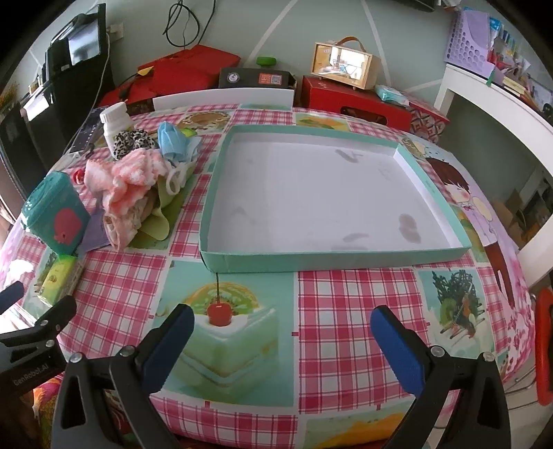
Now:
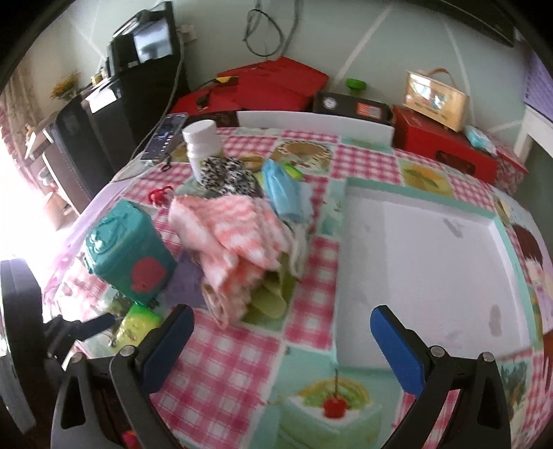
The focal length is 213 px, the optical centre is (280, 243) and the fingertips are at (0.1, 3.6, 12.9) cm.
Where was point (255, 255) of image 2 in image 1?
[134, 175]
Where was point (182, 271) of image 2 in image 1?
[93, 220]
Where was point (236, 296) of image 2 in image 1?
[126, 217]
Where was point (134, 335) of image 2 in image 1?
[55, 278]
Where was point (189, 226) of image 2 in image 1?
[95, 174]
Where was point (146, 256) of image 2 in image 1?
[65, 206]
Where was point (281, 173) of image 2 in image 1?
[172, 130]
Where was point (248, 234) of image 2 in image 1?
[133, 164]
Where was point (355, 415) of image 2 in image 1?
[243, 320]
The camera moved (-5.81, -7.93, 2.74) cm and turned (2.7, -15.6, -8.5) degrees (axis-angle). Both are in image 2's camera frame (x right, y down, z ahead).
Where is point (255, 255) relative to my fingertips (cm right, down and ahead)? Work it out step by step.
In image 1: (134, 175)
Lens distortion: too large to triangulate
Depth by eye ≈ 15.9 cm
Right of the camera = (x - centre x) · depth / focal length = (255 - 280) · 15.9 / 213 = -1.9 cm
Down from the camera = (y - centre y) · depth / focal length = (255 - 243) · 15.9 / 213 = 0.9 cm
From the fingertips = (right, down, depth) - fingertips = (-1.9, 0.9, 15.9) - (0.1, 3.6, 12.9) = (-2.0, -2.7, 3.0) cm
Between the fingers? no
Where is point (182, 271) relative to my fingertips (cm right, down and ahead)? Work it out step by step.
In image 1: (93, 220)
Lens distortion: too large to triangulate
Depth by eye ≈ 21.4 cm
Right of the camera ≈ -10.7 cm
Down from the camera ≈ 3.1 cm
From the fingertips = (right, down, depth) - fingertips = (-10.7, 3.1, 21.4) - (0.1, 3.6, 12.9) = (-10.8, -0.5, 8.5) cm
Between the fingers? no
